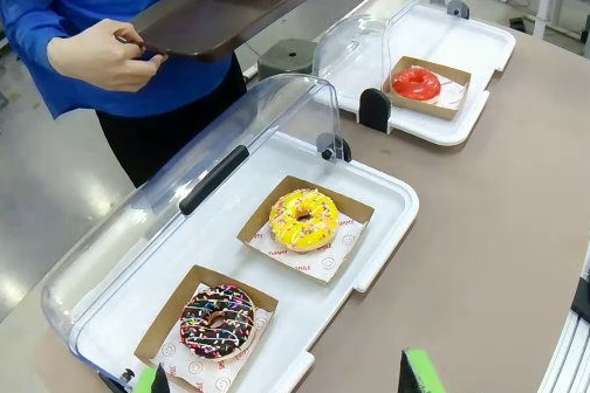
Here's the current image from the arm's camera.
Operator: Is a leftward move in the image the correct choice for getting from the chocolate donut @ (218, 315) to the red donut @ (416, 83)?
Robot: no
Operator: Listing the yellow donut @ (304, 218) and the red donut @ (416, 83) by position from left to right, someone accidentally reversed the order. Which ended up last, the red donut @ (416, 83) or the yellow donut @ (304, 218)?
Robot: the yellow donut
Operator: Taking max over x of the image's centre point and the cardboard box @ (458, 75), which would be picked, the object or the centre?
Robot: the object
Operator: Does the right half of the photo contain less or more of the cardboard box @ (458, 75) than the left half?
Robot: more
